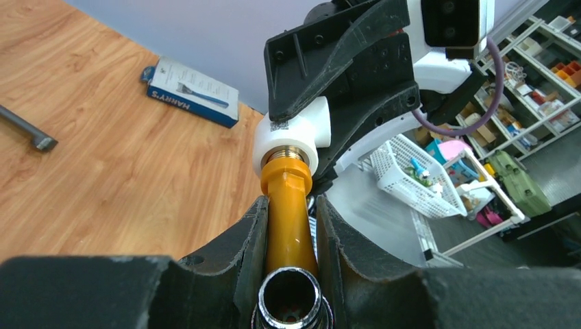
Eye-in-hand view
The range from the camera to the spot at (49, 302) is 3.0 cm.
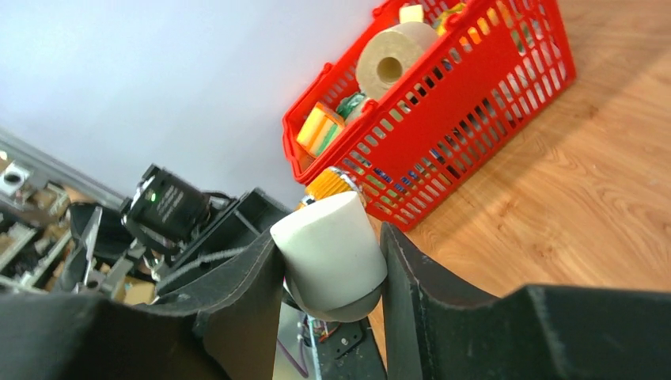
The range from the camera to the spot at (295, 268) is 12.0 cm.
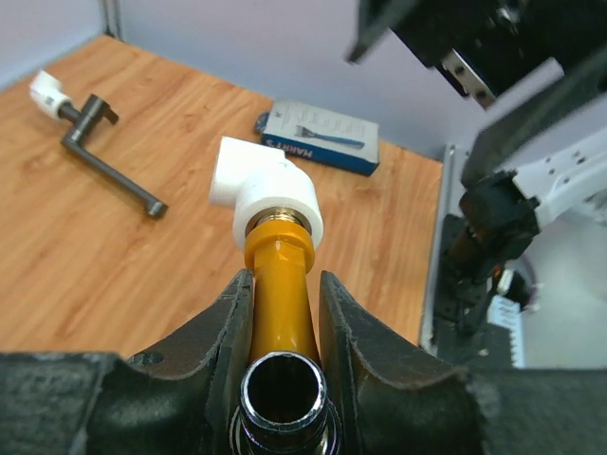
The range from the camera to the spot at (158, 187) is 56.4 cm.
